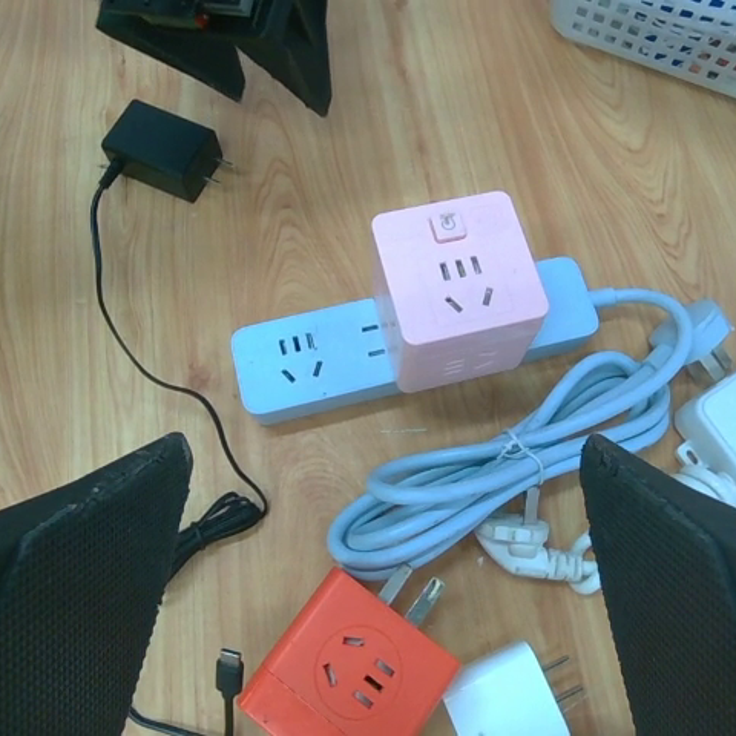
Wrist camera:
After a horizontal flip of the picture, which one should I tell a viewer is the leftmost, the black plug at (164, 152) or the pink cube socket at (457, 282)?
The pink cube socket
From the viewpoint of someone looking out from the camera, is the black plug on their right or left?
Left
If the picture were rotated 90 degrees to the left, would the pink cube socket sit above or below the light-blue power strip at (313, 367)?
Above
